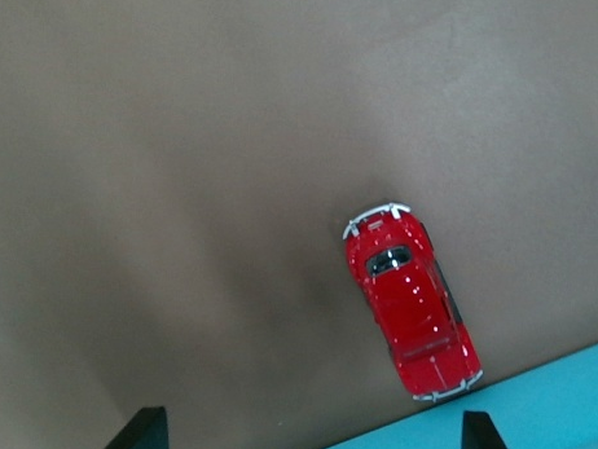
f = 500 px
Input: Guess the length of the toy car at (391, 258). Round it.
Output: Looks like 5 inches.
